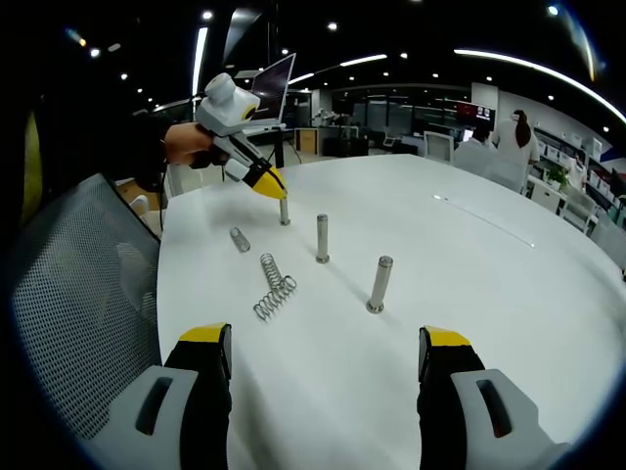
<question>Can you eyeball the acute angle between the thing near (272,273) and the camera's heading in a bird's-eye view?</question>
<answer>23°</answer>
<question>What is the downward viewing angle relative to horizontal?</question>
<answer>31°</answer>
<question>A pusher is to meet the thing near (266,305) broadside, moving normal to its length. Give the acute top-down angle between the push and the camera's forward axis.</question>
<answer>55°</answer>
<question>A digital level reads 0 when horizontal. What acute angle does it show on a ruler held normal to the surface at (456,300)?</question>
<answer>90°</answer>
